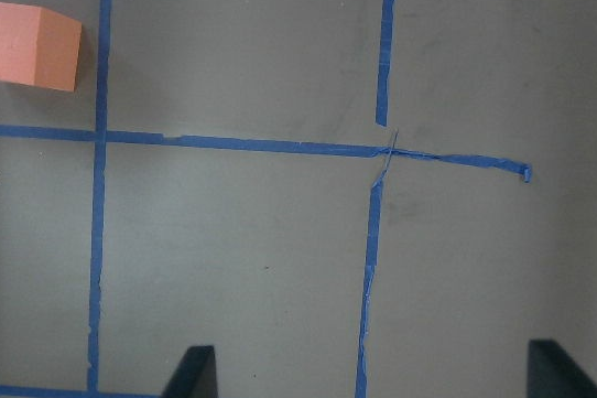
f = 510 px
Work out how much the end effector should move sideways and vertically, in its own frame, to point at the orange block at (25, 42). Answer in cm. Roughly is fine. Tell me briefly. You'd move 24 centimeters left and 13 centimeters up.
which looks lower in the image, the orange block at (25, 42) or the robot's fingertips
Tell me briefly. In the image, the robot's fingertips appear lower than the orange block at (25, 42).
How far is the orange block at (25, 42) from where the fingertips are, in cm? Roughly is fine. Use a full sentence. The gap from the gripper tips to the orange block at (25, 42) is around 36 centimeters.
